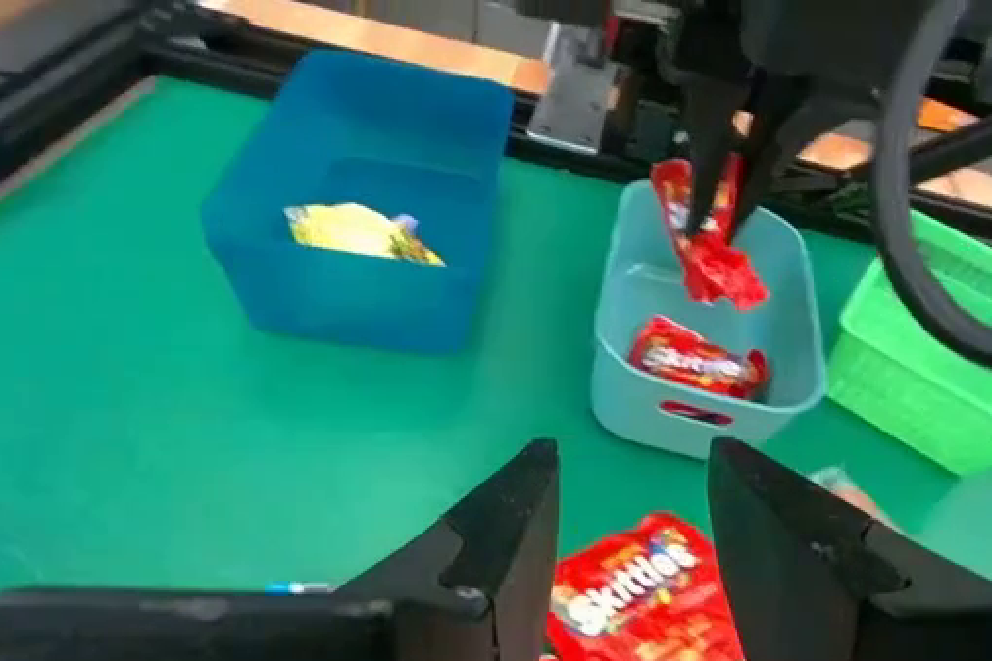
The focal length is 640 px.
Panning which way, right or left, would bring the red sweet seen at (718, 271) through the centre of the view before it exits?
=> right
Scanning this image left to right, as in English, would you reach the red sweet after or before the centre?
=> after
